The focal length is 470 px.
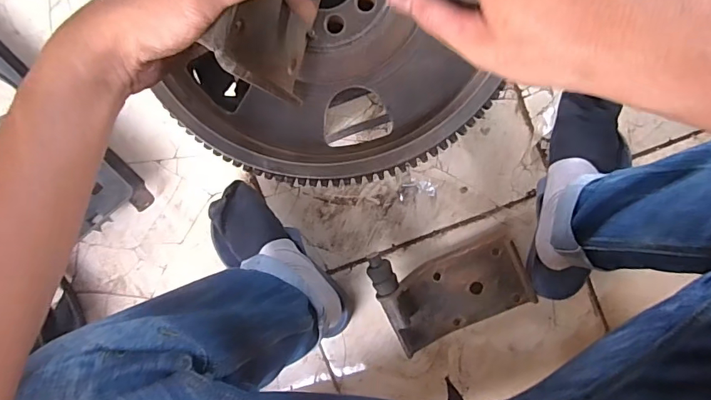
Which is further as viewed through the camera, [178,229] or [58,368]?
[178,229]

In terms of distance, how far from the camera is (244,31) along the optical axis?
11.18 inches

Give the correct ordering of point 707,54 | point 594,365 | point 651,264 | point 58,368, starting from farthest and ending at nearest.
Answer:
point 651,264 → point 594,365 → point 58,368 → point 707,54

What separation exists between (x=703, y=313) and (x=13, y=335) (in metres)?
0.421

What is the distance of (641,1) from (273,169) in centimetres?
24.5

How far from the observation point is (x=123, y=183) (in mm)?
671

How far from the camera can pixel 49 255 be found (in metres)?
0.247

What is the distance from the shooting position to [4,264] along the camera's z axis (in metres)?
0.226

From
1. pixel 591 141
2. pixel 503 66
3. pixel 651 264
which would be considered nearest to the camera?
pixel 503 66

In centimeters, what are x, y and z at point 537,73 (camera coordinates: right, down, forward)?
(8.4, -5.9, 21.7)

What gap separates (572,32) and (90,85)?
0.783 feet

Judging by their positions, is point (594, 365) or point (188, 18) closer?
point (188, 18)

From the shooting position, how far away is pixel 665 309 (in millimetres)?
368

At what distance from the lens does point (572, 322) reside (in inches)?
27.24

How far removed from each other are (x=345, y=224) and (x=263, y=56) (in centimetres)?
41.1

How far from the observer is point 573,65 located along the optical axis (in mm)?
209

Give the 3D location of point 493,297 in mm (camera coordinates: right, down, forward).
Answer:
(201, 142, 683)

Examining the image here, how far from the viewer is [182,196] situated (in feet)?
2.339

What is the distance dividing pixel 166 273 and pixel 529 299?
53.9 centimetres

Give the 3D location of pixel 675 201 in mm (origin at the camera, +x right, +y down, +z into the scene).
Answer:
(274, 1, 402)

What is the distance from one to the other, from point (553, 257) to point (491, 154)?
0.554 ft

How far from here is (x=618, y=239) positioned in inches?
18.66

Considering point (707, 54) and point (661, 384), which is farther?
point (661, 384)
